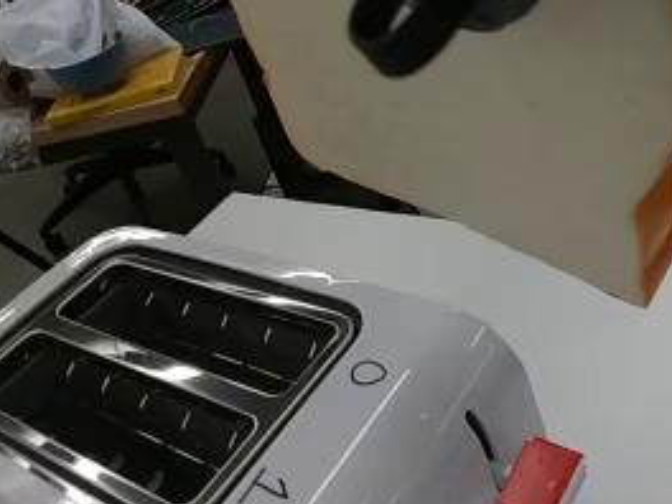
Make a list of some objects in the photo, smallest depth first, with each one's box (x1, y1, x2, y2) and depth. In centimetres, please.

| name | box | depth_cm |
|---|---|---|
| blue bowl | [46, 33, 127, 97] | 138.1 |
| yellow book | [46, 48, 183, 127] | 139.7 |
| black office chair | [38, 145, 237, 257] | 256.4 |

